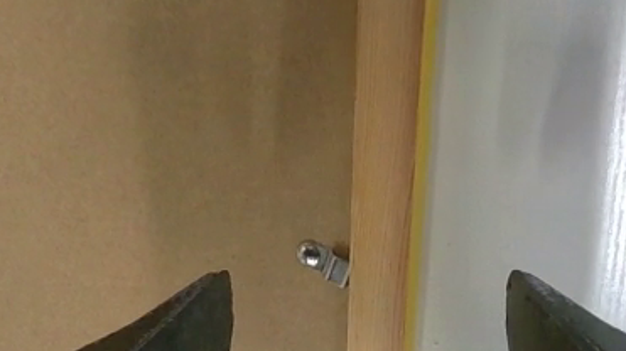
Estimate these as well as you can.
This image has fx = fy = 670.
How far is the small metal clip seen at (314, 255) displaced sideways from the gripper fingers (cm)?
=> About 1.4 cm left.
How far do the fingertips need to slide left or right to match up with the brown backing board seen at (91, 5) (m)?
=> Best guess: 0.078 m left.
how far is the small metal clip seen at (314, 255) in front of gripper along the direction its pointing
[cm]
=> I'd say 3.0 cm.
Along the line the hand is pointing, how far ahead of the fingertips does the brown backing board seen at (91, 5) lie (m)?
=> 0.082 m more.
